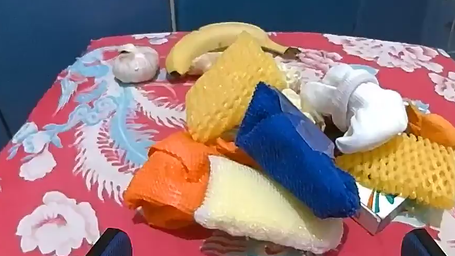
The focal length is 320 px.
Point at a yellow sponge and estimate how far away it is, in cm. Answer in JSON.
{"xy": [217, 102], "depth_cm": 22.8}
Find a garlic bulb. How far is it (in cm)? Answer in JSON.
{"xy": [136, 64], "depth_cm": 32.0}
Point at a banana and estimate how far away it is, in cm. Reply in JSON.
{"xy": [214, 36], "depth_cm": 37.8}
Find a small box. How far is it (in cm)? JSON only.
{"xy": [379, 208], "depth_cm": 19.5}
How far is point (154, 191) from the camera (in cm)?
18.0
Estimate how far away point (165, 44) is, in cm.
42.4
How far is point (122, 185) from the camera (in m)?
0.225
